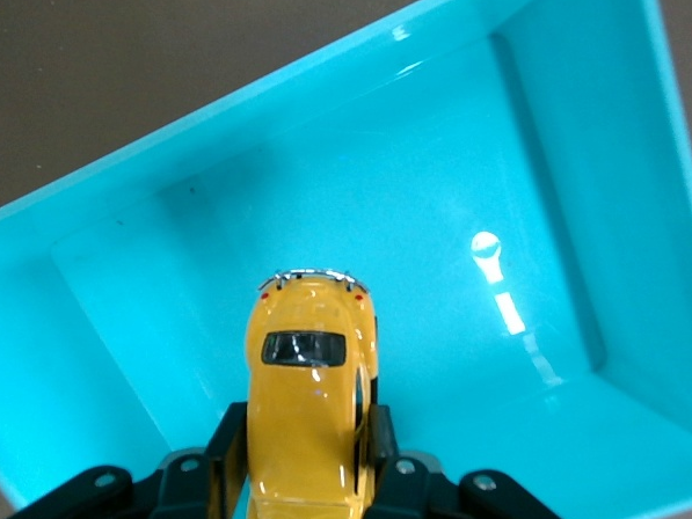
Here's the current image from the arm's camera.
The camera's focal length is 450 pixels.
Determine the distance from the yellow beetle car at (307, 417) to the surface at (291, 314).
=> About 3.2 cm apart.
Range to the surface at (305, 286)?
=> 15.0 cm or so.
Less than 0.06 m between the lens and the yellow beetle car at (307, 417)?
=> nope
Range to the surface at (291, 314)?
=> Depth: 14.2 cm.
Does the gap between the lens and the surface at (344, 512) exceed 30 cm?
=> nope
